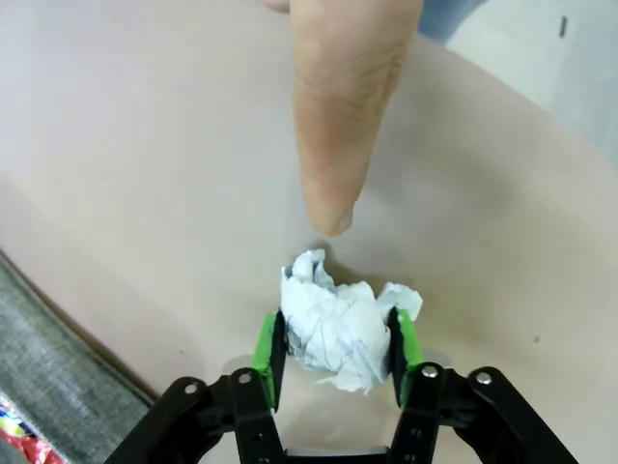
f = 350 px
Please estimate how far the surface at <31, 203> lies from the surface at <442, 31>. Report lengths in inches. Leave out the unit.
10.8

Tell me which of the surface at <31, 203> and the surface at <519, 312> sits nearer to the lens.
surface at <519, 312>

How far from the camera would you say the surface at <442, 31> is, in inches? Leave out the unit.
5.2

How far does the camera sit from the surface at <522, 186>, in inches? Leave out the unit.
5.3

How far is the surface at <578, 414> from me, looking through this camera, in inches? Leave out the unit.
5.7

